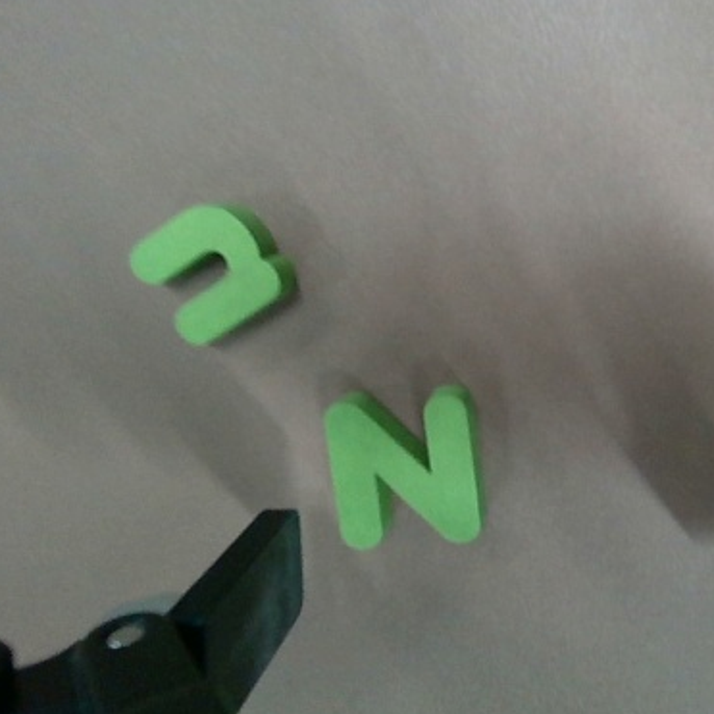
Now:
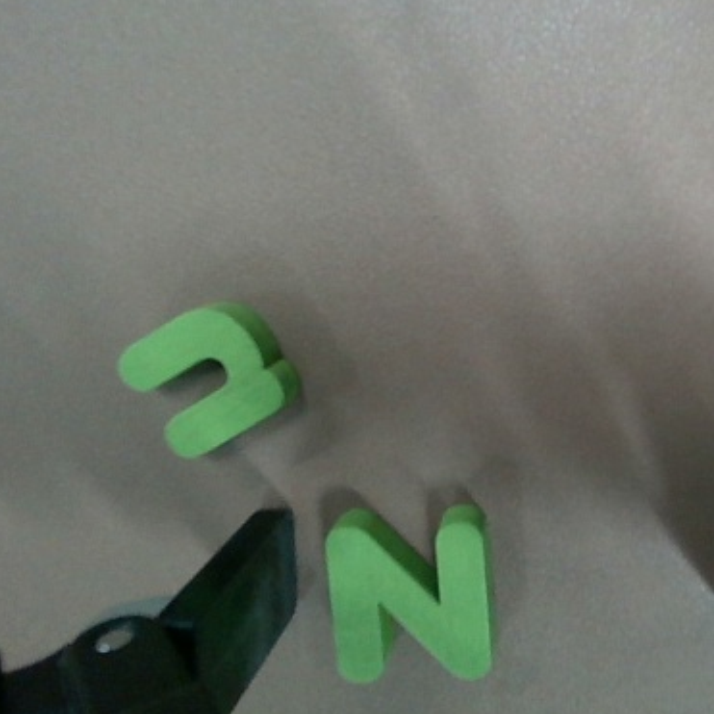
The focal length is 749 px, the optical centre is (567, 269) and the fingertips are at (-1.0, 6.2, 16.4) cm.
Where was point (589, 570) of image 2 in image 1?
[567, 466]
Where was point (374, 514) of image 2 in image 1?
[368, 395]
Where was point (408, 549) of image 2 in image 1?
[400, 426]
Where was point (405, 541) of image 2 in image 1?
[396, 419]
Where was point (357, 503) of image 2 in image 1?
[351, 385]
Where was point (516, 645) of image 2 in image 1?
[504, 514]
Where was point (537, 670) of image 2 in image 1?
[525, 539]
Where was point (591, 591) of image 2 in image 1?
[570, 481]
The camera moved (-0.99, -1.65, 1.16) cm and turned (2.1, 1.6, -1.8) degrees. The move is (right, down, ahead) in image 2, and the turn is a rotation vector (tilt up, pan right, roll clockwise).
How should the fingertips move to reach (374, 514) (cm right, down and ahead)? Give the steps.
Match in image 1: (368, 395)
Lens distortion: small
Without the rotation = (368, 395) rotated by (-2.1, -1.6, 1.8) degrees = (340, 418)
Parallax in y = 418 - 514 = -96 px
Pixels from centre = 418 - 269 = 149 px
Depth = (focal length · move down - pixels from centre · move ahead) / parallax = (749 · (-1.65) - 149 · 1.16) / (-96) = (-1235.85 - 172.84) / (-96) = -1408.69 / (-96) = 14.7 cm
Right of the camera = (x - centre x) · depth / focal length = (374 - 567) · 14.7 / 749 = -3.8 cm
Down from the camera = (y - centre y) · depth / focal length = (514 - 269) · 14.7 / 749 = 4.8 cm
Offset = (right, down, depth) - fingertips = (-3.8, 4.8, 14.7) - (-1.0, 6.2, 16.4) = (-2.8, -1.4, -1.7) cm
Between the fingers? maybe
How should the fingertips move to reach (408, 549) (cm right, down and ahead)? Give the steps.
Match in image 1: (400, 426)
Lens distortion: small
Without the rotation = (400, 426) rotated by (-2.1, -1.6, 1.8) degrees = (371, 450)
Parallax in y = 450 - 549 = -99 px
Pixels from centre = 450 - 269 = 181 px
Depth = (focal length · move down - pixels from centre · move ahead) / parallax = (749 · (-1.65) - 181 · 1.16) / (-99) = (-1235.85 - 209.96) / (-99) = -1445.81 / (-99) = 14.6 cm
Right of the camera = (x - centre x) · depth / focal length = (408 - 567) · 14.6 / 749 = -3.1 cm
Down from the camera = (y - centre y) · depth / focal length = (549 - 269) · 14.6 / 749 = 5.5 cm
Offset = (right, down, depth) - fingertips = (-3.1, 5.5, 14.6) - (-1.0, 6.2, 16.4) = (-2.1, -0.7, -1.8) cm
Between the fingers? maybe
